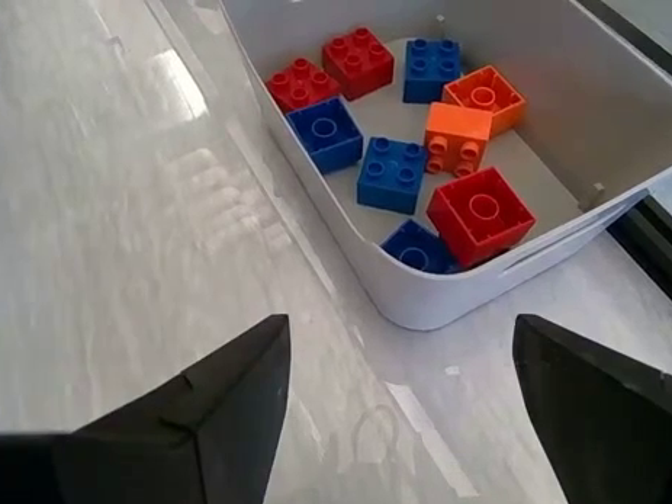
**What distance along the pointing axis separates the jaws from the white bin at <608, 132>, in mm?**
Around 129 millimeters to go.

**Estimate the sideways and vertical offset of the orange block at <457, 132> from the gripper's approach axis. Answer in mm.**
Move 42 millimeters to the right and 33 millimeters up.

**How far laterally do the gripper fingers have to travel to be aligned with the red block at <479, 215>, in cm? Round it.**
From here, 4 centimeters to the right.

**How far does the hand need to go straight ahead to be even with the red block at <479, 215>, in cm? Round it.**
Estimated 11 centimeters.

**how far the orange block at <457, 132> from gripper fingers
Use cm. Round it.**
It measures 16 centimeters.

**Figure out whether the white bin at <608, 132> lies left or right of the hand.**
Hmm, right.

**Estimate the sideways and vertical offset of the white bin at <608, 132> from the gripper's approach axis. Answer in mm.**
The sideways and vertical offset from the gripper's axis to the white bin at <608, 132> is 108 millimeters to the right and 35 millimeters up.

